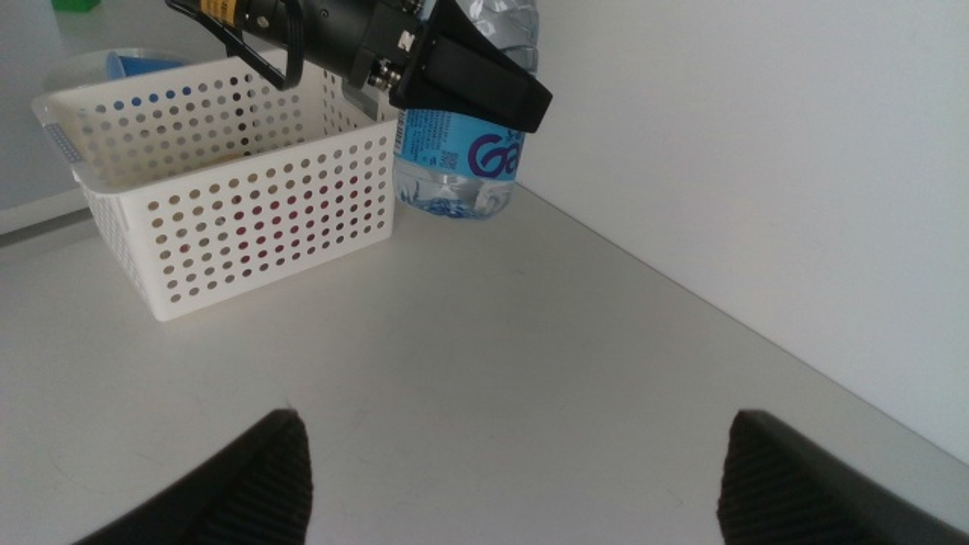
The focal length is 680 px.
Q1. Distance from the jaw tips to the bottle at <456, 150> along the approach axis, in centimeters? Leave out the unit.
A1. 23.0

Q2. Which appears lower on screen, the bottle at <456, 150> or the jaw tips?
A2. the jaw tips

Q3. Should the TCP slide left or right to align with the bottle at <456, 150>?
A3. left

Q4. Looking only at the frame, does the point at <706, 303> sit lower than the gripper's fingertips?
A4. no

